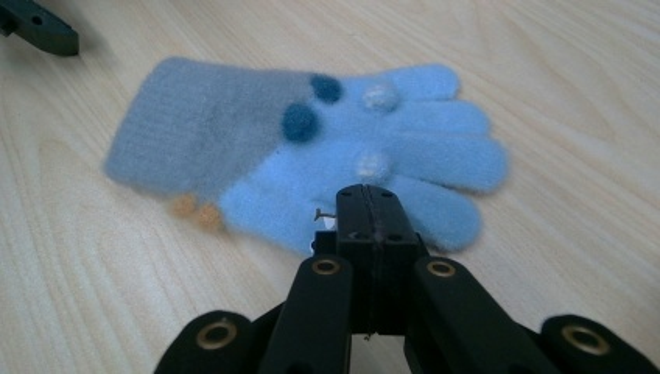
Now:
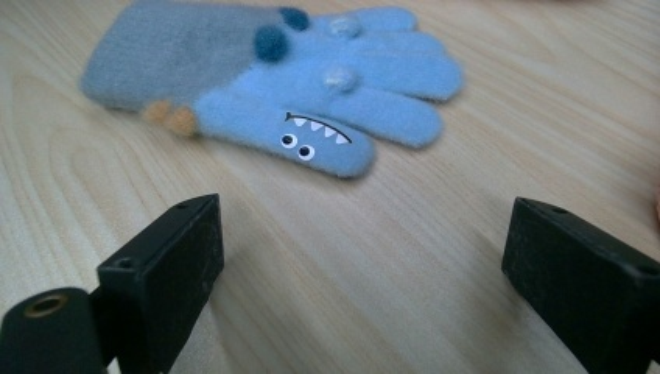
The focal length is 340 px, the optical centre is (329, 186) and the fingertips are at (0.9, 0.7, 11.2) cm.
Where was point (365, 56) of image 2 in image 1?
[401, 138]
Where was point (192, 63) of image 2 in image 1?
[216, 144]
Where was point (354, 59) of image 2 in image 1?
[389, 142]
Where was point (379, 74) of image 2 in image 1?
[416, 160]
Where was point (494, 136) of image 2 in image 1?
[537, 236]
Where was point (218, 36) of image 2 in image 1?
[244, 112]
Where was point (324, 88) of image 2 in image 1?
[357, 179]
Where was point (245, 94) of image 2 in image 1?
[272, 185]
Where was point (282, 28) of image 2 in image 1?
[312, 105]
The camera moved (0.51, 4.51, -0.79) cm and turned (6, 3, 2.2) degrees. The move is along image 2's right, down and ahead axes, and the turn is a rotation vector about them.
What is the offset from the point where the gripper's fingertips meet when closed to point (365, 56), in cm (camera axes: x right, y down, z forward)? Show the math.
In image 1: (401, 138)
Lens distortion: small
Corrected for the turn = (401, 138) rotated by (-6, -3, -2.2) degrees = (381, 172)
Disparity in y = 172 − 56 = 116 px
Pixels from centre = 172 − 186 = -14 px
Depth = (focal length × move down − pixels from centre × move ahead) / disparity = (340 × 4.51 − (-14) × (-0.79)) / 116 = (1533.4 − 11.06) / 116 = 1522.34 / 116 = 13.1 cm
Right of the camera = (x − centre x) × depth / focal length = (365 − 329) × 13.1 / 340 = 1.4 cm
Down from the camera = (y − centre y) × depth / focal length = (56 − 186) × 13.1 / 340 = -5.0 cm
From the fingertips = (right, down, depth) − fingertips = (1.4, -5.0, 13.1) − (0.9, 0.7, 11.2) = (0.5, -5.7, 1.9) cm
Is that point where the fingertips would close? no
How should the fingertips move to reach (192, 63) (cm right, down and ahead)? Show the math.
In image 1: (216, 144)
Lens distortion: small
Corrected for the turn = (216, 144) rotated by (-6, -3, -2.2) degrees = (196, 184)
Disparity in y = 184 − 63 = 121 px
Pixels from centre = 184 − 186 = -2 px
Depth = (focal length × move down − pixels from centre × move ahead) / disparity = (340 × 4.51 − (-2) × (-0.79)) / 121 = (1533.4 − 1.58) / 121 = 1531.82 / 121 = 12.7 cm
Right of the camera = (x − centre x) × depth / focal length = (192 − 329) × 12.7 / 340 = -5.1 cm
Down from the camera = (y − centre y) × depth / focal length = (63 − 186) × 12.7 / 340 = -4.6 cm
From the fingertips = (right, down, depth) − fingertips = (-5.1, -4.6, 12.7) − (0.9, 0.7, 11.2) = (-6.0, -5.3, 1.5) cm
Is that point where the fingertips would close? no
